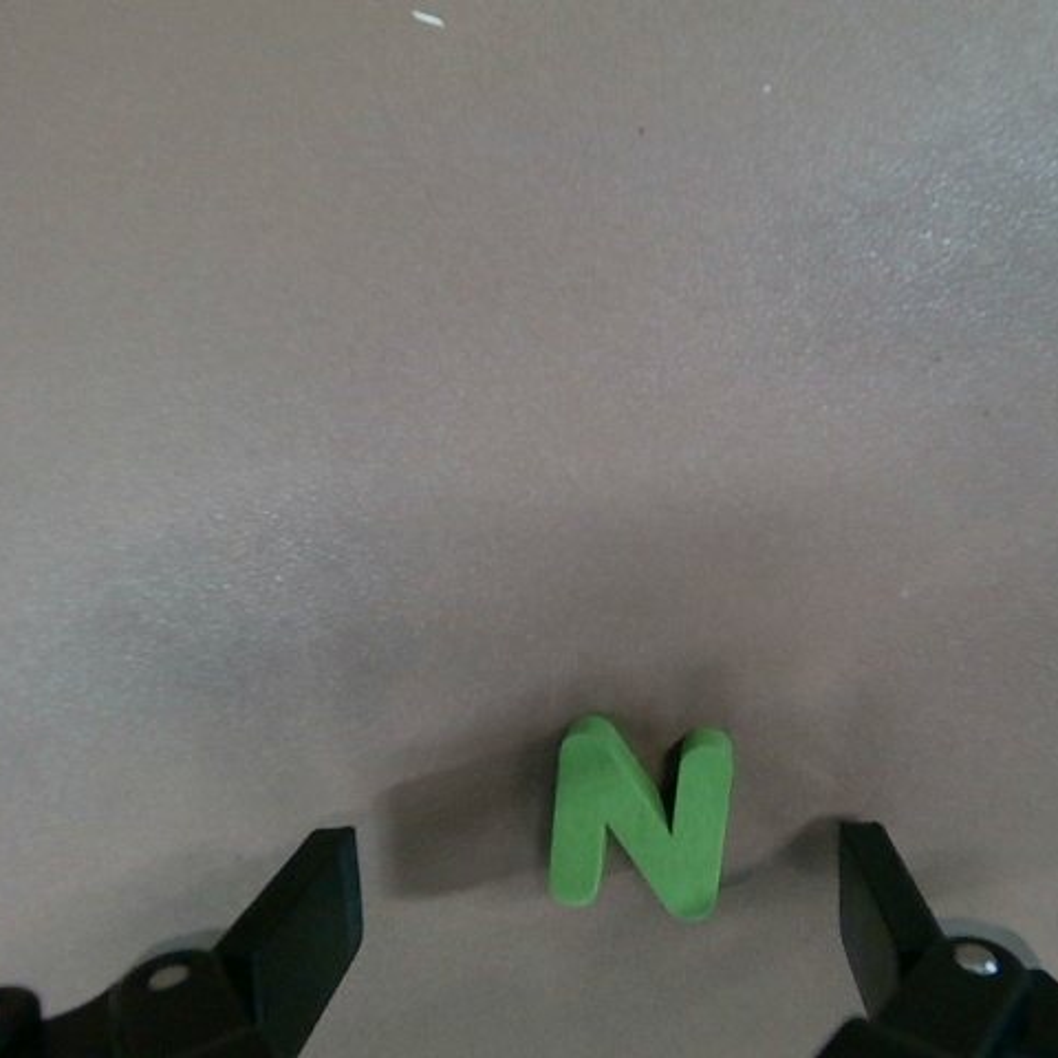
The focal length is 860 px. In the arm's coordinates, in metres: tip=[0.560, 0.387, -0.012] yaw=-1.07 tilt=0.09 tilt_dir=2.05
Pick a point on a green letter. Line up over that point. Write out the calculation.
Green letter: at (602, 787)
Spot straight below the gripper: (598, 842)
Error right in the picture ≈ 0.003 m
Error up in the picture ≈ 0.018 m
Picture right, in the arm's axes = (cos(yaw), sin(yaw)) = (cos(-1.07), sin(-1.07)) = (0.480, -0.877)
Picture up, in the arm's axes = (-sin(yaw), cos(yaw)) = (0.877, 0.480)
Move = error right × picture right + error up × picture up = 0.003 × (0.480, -0.877) + 0.018 × (0.877, 0.480) = (0.017, 0.006) m
Goal = tip + move = (0.560, 0.387) + (0.017, 0.006) = (0.577, 0.393) m
Length of the move = √(0.017² + 0.006²) = 0.018 m
Lined up already (within 0.02 m)? 0.018 < 0.02, so yes
